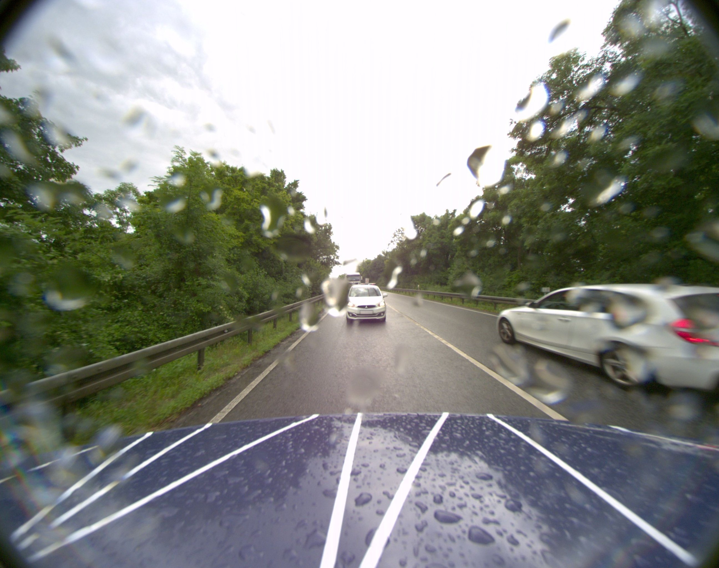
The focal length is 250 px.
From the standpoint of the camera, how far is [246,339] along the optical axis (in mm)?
6345

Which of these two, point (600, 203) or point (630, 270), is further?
point (600, 203)

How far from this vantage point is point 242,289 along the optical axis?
1039 centimetres

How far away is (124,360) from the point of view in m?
4.93

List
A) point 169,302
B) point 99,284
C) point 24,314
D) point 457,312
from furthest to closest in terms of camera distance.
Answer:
point 457,312 > point 169,302 > point 99,284 > point 24,314

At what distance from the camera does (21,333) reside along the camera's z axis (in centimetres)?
293

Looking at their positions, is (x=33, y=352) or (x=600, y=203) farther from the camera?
(x=600, y=203)

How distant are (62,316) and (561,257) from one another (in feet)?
60.1

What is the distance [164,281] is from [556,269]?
59.9ft

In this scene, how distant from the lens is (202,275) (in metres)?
7.14

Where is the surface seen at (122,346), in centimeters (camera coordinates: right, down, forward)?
(-470, 118, 497)

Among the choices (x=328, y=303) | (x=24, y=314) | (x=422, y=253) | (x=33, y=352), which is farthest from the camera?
(x=422, y=253)

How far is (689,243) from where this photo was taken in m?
7.90

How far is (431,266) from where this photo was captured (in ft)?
122

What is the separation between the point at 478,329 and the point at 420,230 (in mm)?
33710

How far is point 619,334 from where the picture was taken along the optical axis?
3411 millimetres

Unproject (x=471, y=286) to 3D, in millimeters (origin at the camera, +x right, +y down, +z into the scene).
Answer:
(9078, 4, 20663)

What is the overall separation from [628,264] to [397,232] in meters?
37.3

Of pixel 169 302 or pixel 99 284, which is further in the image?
pixel 169 302

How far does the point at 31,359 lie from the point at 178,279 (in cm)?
385

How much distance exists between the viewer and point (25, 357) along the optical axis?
3.12 m

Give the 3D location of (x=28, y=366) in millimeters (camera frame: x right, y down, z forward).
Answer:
(-3929, 939, 2980)

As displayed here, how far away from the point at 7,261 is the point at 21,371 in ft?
4.41
